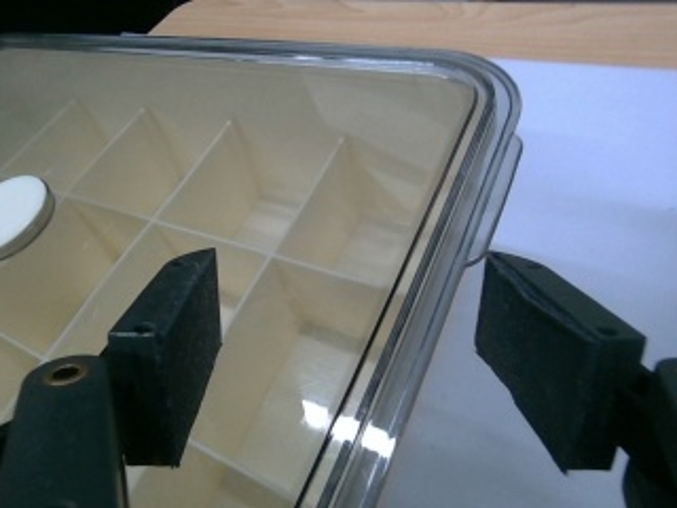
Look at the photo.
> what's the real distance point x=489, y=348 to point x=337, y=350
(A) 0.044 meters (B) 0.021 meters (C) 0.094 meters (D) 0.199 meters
(C)
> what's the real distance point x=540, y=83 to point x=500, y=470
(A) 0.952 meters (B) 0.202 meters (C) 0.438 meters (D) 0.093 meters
(B)
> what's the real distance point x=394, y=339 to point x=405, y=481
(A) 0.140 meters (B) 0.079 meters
(B)
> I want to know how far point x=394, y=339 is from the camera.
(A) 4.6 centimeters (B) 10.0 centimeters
(B)
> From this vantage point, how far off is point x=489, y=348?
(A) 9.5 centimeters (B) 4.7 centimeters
(A)
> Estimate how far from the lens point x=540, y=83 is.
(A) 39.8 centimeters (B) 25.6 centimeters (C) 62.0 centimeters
(B)
